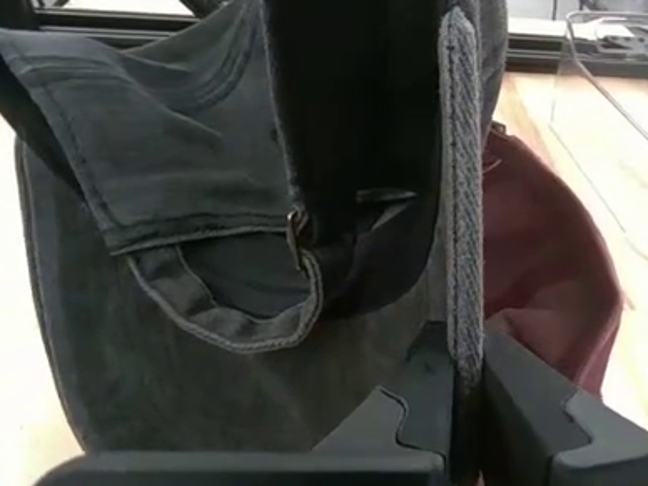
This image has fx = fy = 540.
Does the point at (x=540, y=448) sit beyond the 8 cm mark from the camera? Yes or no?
no

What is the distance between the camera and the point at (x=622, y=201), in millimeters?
roughly 443 mm

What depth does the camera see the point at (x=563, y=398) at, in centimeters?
roughly 6.8 cm

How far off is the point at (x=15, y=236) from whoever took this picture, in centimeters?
roughly 40.8 cm

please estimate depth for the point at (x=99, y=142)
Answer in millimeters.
roughly 193 mm

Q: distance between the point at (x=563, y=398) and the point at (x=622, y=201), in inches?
roughly 17.5 in

